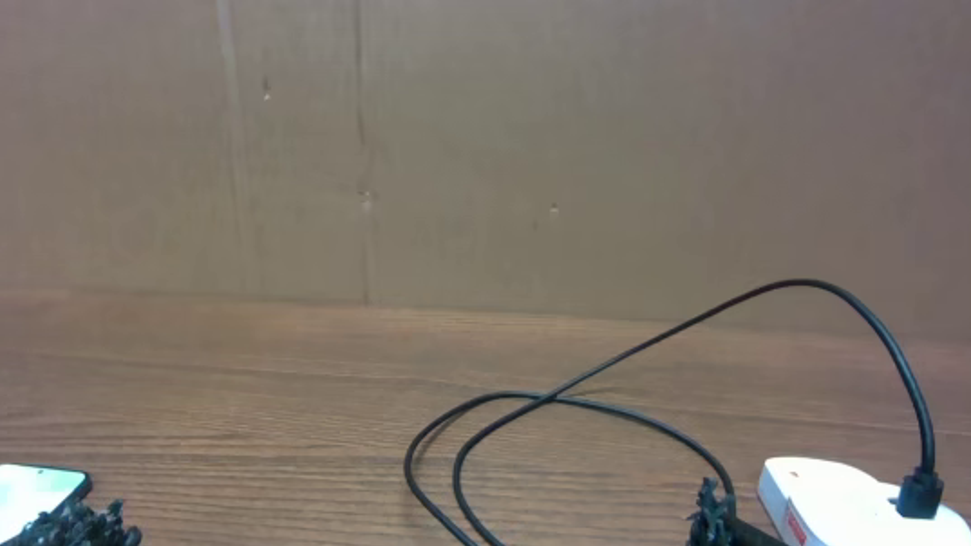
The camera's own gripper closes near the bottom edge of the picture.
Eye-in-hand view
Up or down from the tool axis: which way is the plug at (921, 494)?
down
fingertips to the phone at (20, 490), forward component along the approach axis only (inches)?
8.7
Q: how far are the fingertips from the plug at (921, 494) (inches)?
11.5
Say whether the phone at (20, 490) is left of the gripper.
Yes.
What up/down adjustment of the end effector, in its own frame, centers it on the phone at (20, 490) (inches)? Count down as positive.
7.2
